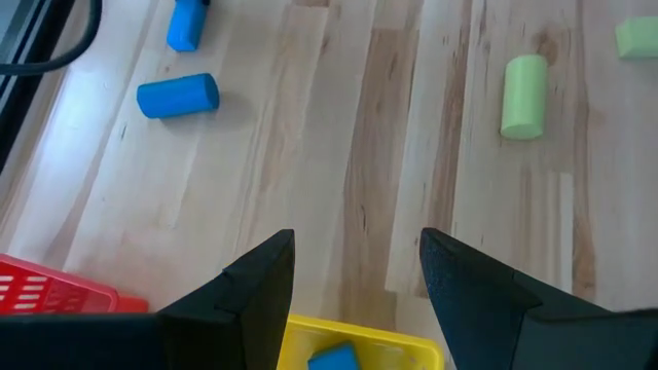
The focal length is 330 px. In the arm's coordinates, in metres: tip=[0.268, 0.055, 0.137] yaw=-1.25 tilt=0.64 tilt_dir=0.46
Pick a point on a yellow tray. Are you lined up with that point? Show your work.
Yellow tray: at (389, 349)
Where the gripper would land if lowered straight down: (366, 268)
Error right in the picture ≈ 0.015 m
Error up in the picture ≈ -0.058 m
Picture right, in the arm's axes = (cos(yaw), sin(yaw)) = (cos(-1.25), sin(-1.25)) = (0.315, -0.949)
Picture up, in the arm's axes = (-sin(yaw), cos(yaw)) = (0.949, 0.315)
Move = error right × picture right + error up × picture up = 0.015 × (0.315, -0.949) + (-0.058) × (0.949, 0.315) = (-0.050, -0.033) m
Goal = tip + move = (0.268, 0.055) + (-0.050, -0.033) = (0.218, 0.022) m
Distance to move = √((-0.050)² + (-0.033)²) = 0.060 m
Lined up (within 0.02 m)? 0.060 ≥ 0.02, so no
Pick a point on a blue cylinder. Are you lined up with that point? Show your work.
Blue cylinder: at (186, 96)
Where the gripper would land if lowered straight down: (366, 268)
Error right in the picture ≈ -0.147 m
Error up in the picture ≈ 0.142 m
Picture right, in the arm's axes = (cos(yaw), sin(yaw)) = (cos(-1.25), sin(-1.25)) = (0.315, -0.949)
Picture up, in the arm's axes = (-sin(yaw), cos(yaw)) = (0.949, 0.315)
Move = error right × picture right + error up × picture up = -0.147 × (0.315, -0.949) + 0.142 × (0.949, 0.315) = (0.088, 0.184) m
Goal = tip + move = (0.268, 0.055) + (0.088, 0.184) = (0.356, 0.239) m
Distance to move = √(0.088² + 0.184²) = 0.204 m
Lined up (within 0.02 m)? 0.204 ≥ 0.02, so no
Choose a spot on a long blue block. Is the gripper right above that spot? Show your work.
Long blue block: at (188, 16)
Where the gripper would land if lowered straight down: (366, 268)
Error right in the picture ≈ -0.159 m
Error up in the picture ≈ 0.234 m
Picture right, in the arm's axes = (cos(yaw), sin(yaw)) = (cos(-1.25), sin(-1.25)) = (0.315, -0.949)
Picture up, in the arm's axes = (-sin(yaw), cos(yaw)) = (0.949, 0.315)
Move = error right × picture right + error up × picture up = -0.159 × (0.315, -0.949) + 0.234 × (0.949, 0.315) = (0.172, 0.225) m
Goal = tip + move = (0.268, 0.055) + (0.172, 0.225) = (0.440, 0.280) m
Distance to move = √(0.172² + 0.225²) = 0.283 m
Lined up (within 0.02 m)? 0.283 ≥ 0.02, so no
